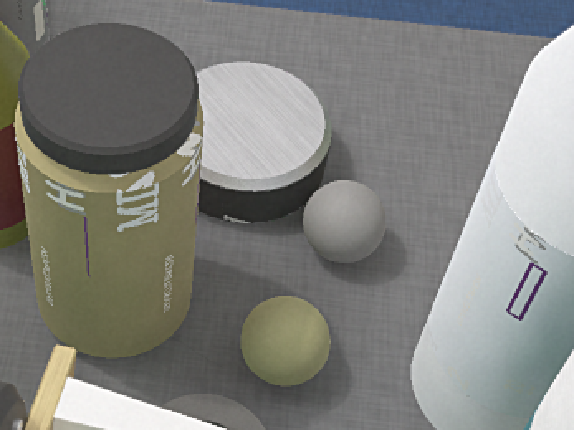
Tell me how far into the scene the jar seen at (111, 184) sits, measured from the camera.
Options: 77.9 centimetres | 40.2 centimetres
40.2 centimetres
Tell me the distance from the camera to the ball seen at (285, 341).
Options: 47.8 centimetres | 6.0 centimetres | 23.9 centimetres | 12.0 centimetres
47.8 centimetres
farther from camera: pixel (85, 55) or pixel (78, 20)?
Options: pixel (78, 20) | pixel (85, 55)
pixel (78, 20)
